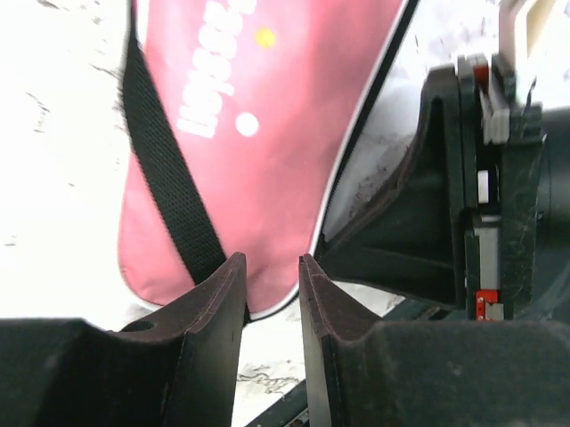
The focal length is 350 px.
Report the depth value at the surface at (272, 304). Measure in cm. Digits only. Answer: 19.4
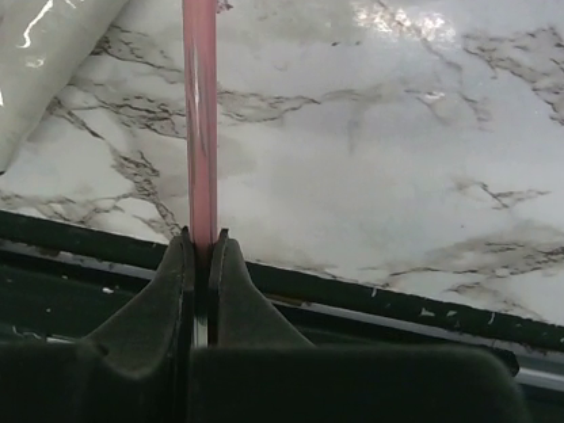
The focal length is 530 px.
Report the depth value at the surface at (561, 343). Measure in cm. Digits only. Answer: 26.9
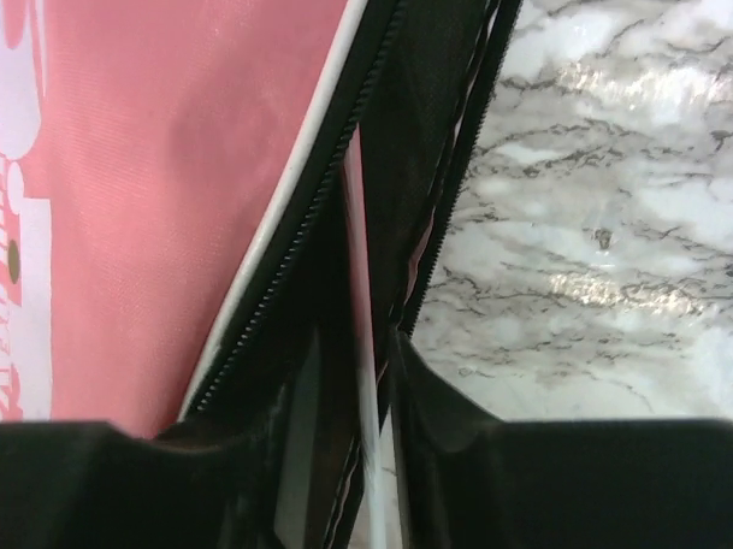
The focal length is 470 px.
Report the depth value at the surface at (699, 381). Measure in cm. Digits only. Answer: 16.5
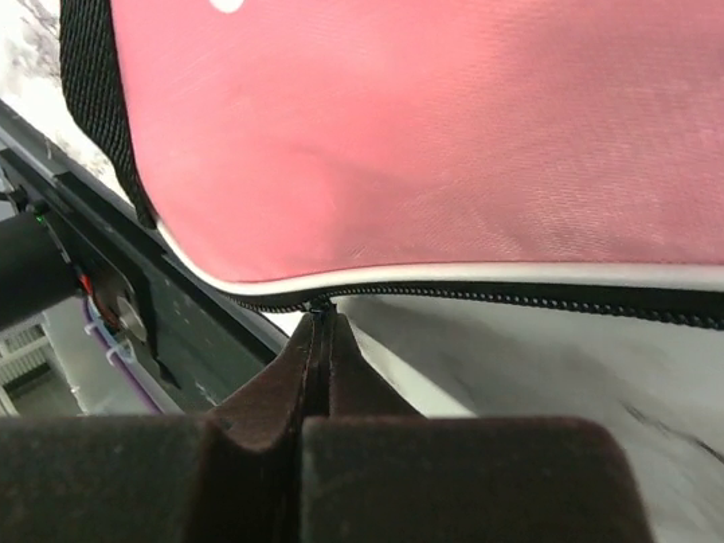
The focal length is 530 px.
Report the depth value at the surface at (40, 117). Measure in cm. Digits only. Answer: 28.0
